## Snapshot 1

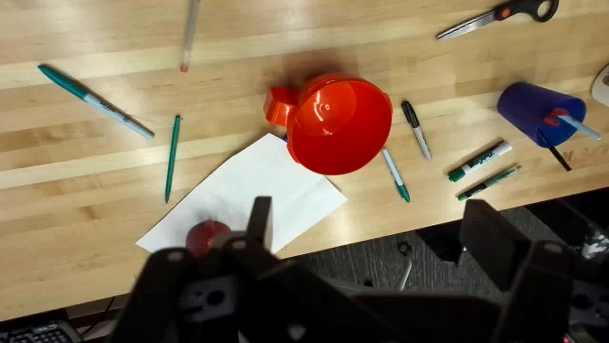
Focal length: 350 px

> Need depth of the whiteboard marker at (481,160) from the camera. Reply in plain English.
The z-distance from the camera to the whiteboard marker at (481,160) is 63.3 cm.
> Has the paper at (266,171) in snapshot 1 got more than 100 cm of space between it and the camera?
no
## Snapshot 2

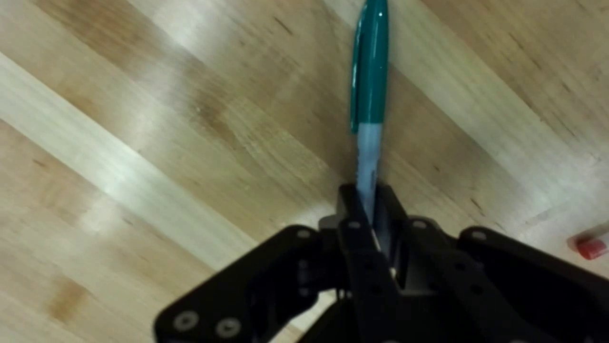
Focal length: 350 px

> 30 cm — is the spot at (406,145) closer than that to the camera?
yes
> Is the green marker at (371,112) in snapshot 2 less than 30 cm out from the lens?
yes
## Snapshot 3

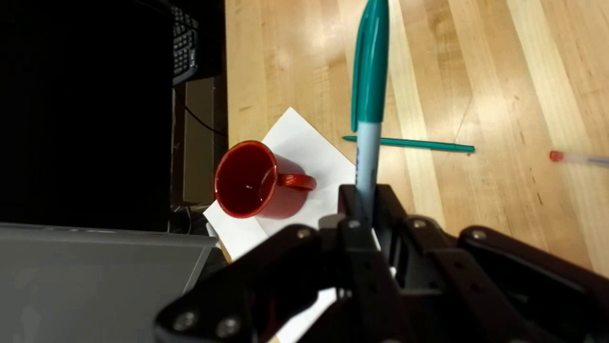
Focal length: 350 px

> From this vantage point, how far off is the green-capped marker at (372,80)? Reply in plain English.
From the look of it, the green-capped marker at (372,80) is 15.1 cm from the camera.
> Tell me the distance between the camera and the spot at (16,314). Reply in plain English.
The range from the camera to the spot at (16,314) is 100.8 cm.
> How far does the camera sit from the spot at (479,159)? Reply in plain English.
The spot at (479,159) is at a depth of 35.8 cm.
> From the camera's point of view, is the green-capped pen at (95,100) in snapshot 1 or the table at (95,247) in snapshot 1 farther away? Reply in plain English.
Between the table at (95,247) in snapshot 1 and the green-capped pen at (95,100) in snapshot 1, the one lying at greater depth is the table.
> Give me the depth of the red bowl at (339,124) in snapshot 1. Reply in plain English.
The camera's distance to the red bowl at (339,124) in snapshot 1 comes out to 53.3 cm.
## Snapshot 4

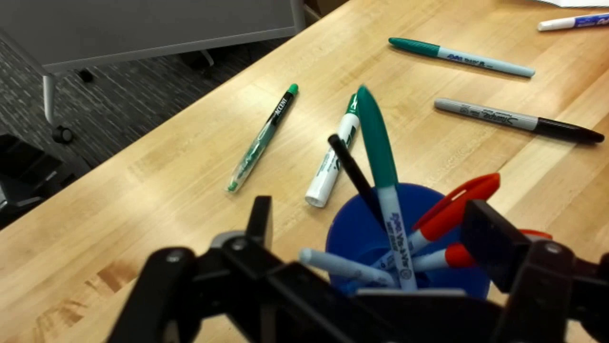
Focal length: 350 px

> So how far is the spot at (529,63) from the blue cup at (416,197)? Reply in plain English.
Straight-line distance, the spot at (529,63) to the blue cup at (416,197): 24.9 cm.
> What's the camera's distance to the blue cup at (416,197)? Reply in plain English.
The camera is separated from the blue cup at (416,197) by 20.3 cm.
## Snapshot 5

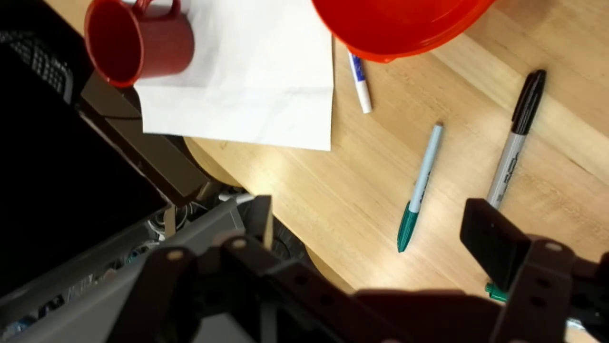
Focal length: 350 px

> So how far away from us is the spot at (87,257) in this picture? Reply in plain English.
The distance between the lens and the spot at (87,257) is 67.1 cm.
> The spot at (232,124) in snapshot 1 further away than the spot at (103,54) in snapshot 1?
yes
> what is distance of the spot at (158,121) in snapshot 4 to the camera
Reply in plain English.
The distance between the lens and the spot at (158,121) in snapshot 4 is 171.8 cm.
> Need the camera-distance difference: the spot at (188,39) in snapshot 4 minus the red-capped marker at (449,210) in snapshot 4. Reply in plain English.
Measured from the camera, the spot at (188,39) in snapshot 4 sits behind the red-capped marker at (449,210) in snapshot 4 by 135.3 cm.
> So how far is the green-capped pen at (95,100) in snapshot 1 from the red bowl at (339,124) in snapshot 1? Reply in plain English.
distance from the green-capped pen at (95,100) in snapshot 1 to the red bowl at (339,124) in snapshot 1 is roughly 32.7 cm
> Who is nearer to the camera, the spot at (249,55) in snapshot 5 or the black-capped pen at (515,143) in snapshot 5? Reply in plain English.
Of the spot at (249,55) in snapshot 5 and the black-capped pen at (515,143) in snapshot 5, the camera is closer to the black-capped pen at (515,143) in snapshot 5.
